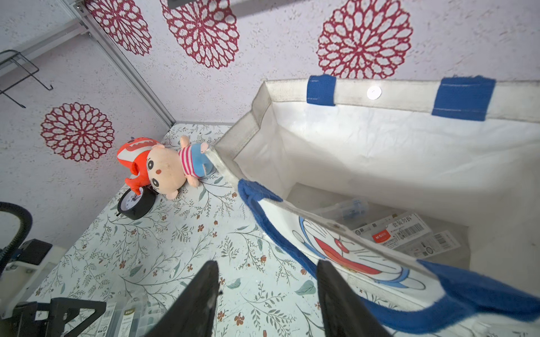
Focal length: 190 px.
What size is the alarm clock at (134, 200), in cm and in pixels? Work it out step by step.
Physical span ≈ 9.4 cm
Edges: (122, 195), (151, 208)
Span in the image = √((151 - 122)² + (208 - 195)²) = 32 px
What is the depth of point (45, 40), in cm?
49.5
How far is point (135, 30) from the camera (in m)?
0.549
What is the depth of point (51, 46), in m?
0.500
